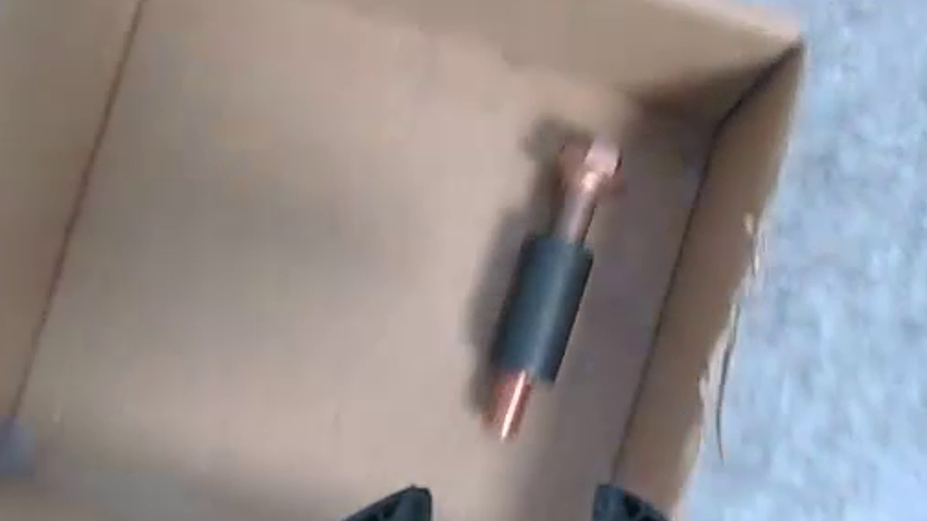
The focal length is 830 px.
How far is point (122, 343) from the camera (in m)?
0.208
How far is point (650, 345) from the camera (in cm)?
21.0
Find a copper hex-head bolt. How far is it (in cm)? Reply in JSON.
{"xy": [556, 258], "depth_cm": 19.4}
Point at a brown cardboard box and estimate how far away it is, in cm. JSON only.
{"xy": [228, 216], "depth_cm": 20.9}
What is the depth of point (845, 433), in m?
0.214
